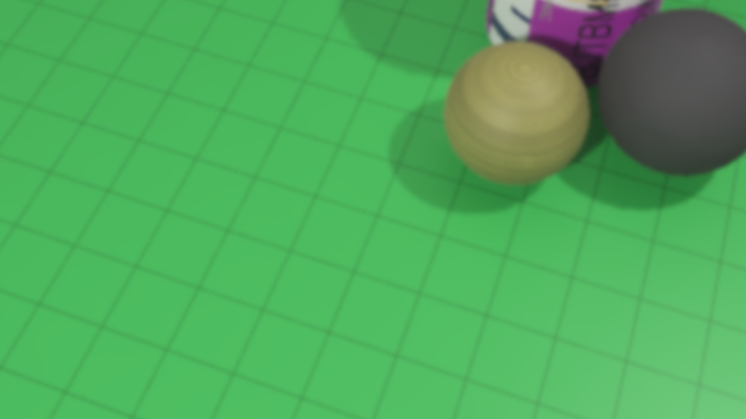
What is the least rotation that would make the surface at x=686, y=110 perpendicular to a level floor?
38°
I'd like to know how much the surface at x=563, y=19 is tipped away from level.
90°
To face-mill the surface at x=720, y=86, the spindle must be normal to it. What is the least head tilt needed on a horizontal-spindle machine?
56°
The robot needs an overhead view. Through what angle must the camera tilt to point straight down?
31°
